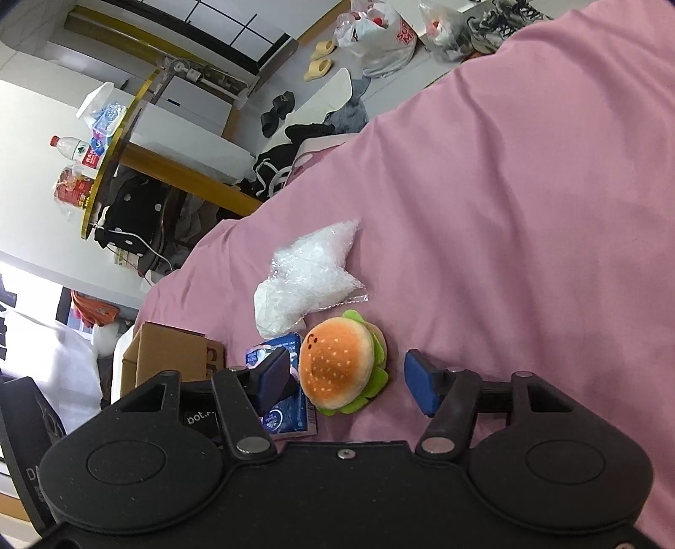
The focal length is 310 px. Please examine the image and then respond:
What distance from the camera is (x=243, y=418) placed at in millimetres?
66

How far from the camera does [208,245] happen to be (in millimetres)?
430

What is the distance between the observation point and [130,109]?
49.4cm

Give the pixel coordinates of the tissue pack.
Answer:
(282, 405)

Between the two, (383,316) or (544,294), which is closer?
(544,294)

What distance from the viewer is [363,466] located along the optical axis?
0.168 ft

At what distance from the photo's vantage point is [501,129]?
0.143m

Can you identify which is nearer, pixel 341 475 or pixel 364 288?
pixel 341 475

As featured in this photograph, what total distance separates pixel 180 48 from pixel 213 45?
1.030 feet

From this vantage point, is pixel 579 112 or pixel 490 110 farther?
pixel 490 110

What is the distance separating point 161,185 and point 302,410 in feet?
4.578

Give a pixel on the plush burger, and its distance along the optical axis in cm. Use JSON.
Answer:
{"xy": [337, 370], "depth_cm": 15.0}

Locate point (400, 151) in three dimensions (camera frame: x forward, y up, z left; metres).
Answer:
(0.189, 0.082, -0.035)

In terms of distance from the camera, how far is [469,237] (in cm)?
13.8

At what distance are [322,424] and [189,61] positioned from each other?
3036 mm

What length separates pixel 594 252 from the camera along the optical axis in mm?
97

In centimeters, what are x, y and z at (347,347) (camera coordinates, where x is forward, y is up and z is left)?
(15.1, -3.4, 0.0)

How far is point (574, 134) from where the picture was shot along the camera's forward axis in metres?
0.109

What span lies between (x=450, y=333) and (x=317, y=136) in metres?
1.101
